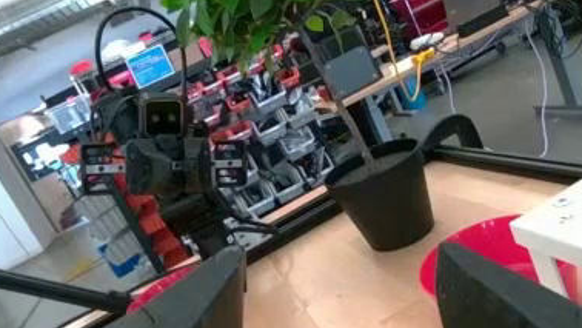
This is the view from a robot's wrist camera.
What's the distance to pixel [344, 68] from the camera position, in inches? 94.1 in.
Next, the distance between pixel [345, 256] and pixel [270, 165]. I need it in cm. 183.9 cm.
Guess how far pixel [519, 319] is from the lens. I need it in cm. 7.3 cm.
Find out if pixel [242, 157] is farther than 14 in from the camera Yes.
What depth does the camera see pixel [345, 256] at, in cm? 60.9 cm.
